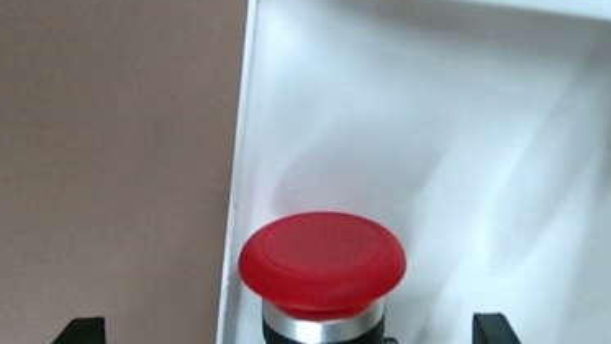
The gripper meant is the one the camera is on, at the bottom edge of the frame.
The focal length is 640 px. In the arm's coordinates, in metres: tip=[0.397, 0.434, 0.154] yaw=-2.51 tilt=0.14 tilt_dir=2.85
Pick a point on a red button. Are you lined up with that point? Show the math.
Red button: pixel (321, 279)
Where the gripper would land: (289, 328)
Offset right in the picture ≈ 0.007 m
Offset up in the picture ≈ 0.026 m
Picture right, in the arm's axes = (cos(yaw), sin(yaw)) = (cos(-2.51), sin(-2.51)) = (-0.807, -0.590)
Picture up, in the arm's axes = (-sin(yaw), cos(yaw)) = (0.590, -0.807)
Move = offset right × picture right + offset up × picture up = 0.007 × (-0.807, -0.590) + 0.026 × (0.590, -0.807) = (0.010, -0.025) m
Goal = tip + move = (0.397, 0.434) + (0.010, -0.025) = (0.407, 0.409) m
Length of the move = √(0.010² + (-0.025)²) = 0.027 m
Lined up (within 0.02 m)? 0.027 ≥ 0.02, so no
